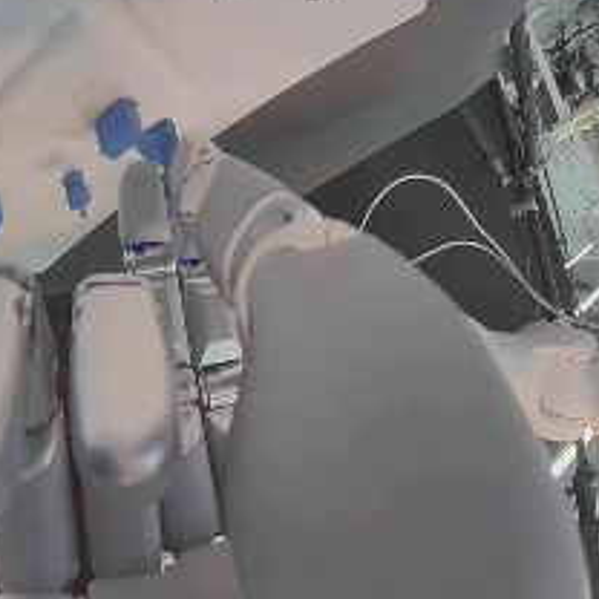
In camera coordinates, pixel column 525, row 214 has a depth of 65.8 cm.
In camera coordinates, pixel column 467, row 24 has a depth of 31.8 cm.
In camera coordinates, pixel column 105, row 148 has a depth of 18.0 cm.
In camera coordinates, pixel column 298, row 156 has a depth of 45.1 cm.
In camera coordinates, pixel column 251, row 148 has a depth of 35.6 cm.
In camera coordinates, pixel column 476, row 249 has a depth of 67.4 cm.
